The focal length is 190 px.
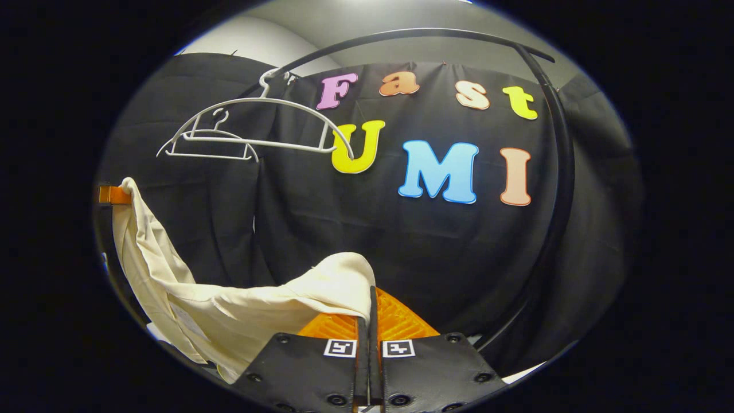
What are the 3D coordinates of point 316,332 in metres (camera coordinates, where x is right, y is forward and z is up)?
(-0.029, 0.076, -0.076)

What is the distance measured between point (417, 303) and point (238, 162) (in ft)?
4.274

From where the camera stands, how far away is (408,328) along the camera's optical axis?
8.1cm

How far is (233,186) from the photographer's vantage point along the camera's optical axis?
0.826m

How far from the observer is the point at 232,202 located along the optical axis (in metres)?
0.841

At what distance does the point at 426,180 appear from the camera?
2.447 ft

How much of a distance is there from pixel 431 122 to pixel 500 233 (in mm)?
656

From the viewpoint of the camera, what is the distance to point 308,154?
0.906 meters

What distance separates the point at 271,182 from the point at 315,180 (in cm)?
32.3

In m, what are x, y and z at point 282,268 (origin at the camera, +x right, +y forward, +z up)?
(-0.533, 0.989, -0.401)

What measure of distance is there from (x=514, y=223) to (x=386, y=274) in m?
0.663

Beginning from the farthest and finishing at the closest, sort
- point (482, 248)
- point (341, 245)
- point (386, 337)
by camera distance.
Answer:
1. point (341, 245)
2. point (482, 248)
3. point (386, 337)

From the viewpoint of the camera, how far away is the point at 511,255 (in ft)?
2.129

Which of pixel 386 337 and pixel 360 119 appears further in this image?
pixel 360 119

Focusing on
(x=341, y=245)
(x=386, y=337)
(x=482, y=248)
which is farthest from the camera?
(x=341, y=245)

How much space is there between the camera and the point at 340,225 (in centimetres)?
86.3

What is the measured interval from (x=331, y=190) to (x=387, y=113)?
1.710 ft

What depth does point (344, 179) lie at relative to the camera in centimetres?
85.3

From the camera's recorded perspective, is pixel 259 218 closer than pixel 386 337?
No

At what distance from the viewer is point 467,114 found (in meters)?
0.672

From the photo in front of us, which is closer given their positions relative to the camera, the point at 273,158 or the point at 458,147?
the point at 458,147

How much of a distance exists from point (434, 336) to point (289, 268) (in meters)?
1.092

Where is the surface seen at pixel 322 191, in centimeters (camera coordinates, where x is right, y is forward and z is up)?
(-23.1, 88.6, 11.0)
